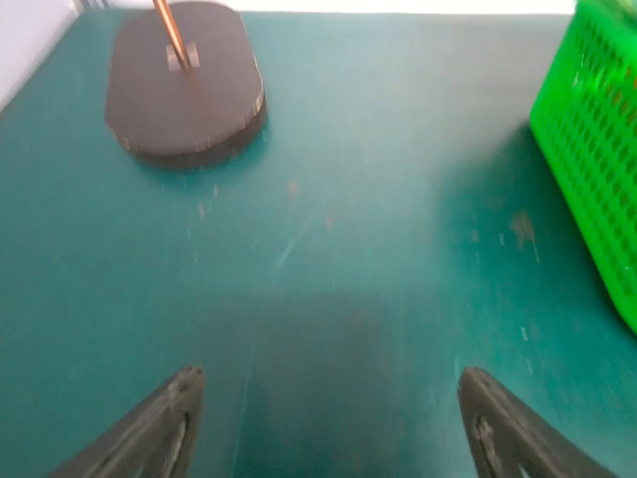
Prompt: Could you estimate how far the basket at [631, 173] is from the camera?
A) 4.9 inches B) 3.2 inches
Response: A

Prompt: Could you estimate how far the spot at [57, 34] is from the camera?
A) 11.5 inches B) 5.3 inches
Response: A

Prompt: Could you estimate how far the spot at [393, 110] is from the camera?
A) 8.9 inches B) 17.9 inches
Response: A

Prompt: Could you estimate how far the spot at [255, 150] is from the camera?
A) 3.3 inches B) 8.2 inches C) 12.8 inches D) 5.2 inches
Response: B

